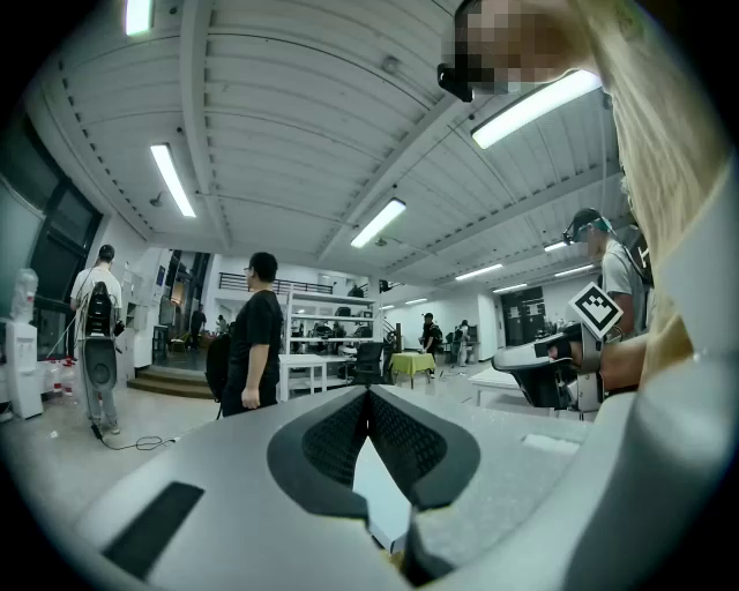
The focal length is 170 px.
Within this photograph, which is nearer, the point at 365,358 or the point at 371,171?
the point at 371,171

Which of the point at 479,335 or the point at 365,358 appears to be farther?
the point at 479,335

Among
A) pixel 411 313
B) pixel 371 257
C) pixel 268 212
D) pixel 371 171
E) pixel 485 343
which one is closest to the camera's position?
pixel 371 171

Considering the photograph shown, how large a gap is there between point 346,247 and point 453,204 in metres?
2.369

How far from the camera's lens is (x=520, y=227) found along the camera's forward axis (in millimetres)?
2759

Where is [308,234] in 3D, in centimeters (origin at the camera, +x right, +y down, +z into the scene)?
(-123.7, -123.0, 330.0)

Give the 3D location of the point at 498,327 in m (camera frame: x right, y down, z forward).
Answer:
(4.911, 1.207, 5.806)

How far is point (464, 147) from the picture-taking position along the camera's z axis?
1463 mm

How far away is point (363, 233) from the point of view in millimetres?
2619

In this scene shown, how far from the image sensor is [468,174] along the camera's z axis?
1842 millimetres

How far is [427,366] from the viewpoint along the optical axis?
12.508ft

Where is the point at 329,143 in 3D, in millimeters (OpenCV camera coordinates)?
(-441, -1648, 1509)

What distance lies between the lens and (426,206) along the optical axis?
2514mm

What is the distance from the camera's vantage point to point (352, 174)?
1957mm

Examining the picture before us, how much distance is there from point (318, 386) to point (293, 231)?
3.053 m

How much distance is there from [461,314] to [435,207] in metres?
4.424

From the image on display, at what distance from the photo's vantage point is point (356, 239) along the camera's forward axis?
2778 mm

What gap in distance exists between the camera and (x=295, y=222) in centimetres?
285.4

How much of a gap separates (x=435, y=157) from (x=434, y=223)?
1.398m

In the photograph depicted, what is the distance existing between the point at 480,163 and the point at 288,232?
133.01 inches

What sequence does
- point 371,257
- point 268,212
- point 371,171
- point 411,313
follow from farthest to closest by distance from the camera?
point 411,313 → point 371,257 → point 268,212 → point 371,171

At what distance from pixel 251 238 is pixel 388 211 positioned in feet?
9.826

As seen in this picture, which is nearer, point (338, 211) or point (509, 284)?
point (338, 211)
